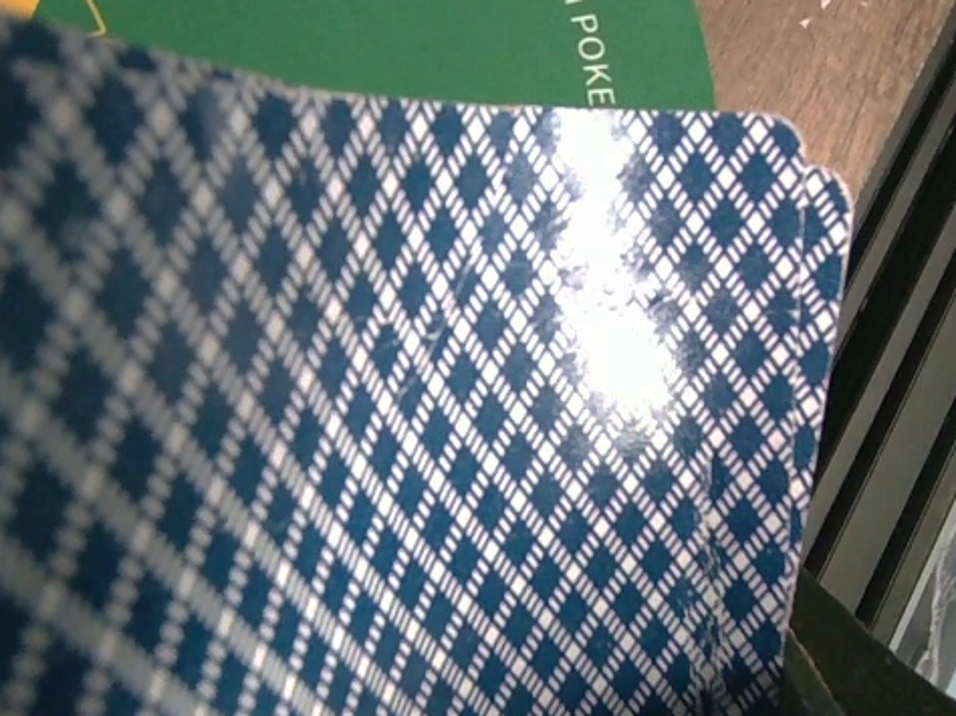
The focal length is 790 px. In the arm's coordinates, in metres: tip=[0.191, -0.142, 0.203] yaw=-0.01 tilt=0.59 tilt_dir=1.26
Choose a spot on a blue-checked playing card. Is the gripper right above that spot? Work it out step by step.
Blue-checked playing card: pixel (333, 418)
Spot straight below the gripper: (555, 557)
Gap right in the image: about -0.022 m
Gap up in the image: about 0.020 m
Image right, in the arm's axes = (cos(yaw), sin(yaw)) = (cos(-0.01), sin(-0.01)) = (1.000, -0.010)
Image up, in the arm's axes = (-sin(yaw), cos(yaw)) = (0.010, 1.000)
Move = gap right * image right + gap up * image up = -0.022 * (1.000, -0.010) + 0.020 * (0.010, 1.000) = (-0.022, 0.020) m
New position = tip + move = (0.191, -0.142) + (-0.022, 0.020) = (0.169, -0.122) m
Distance to move = sqrt((-0.022)^2 + 0.020^2) = 0.030 m
Lined up (within 0.02 m)? 0.030 >= 0.02, so no
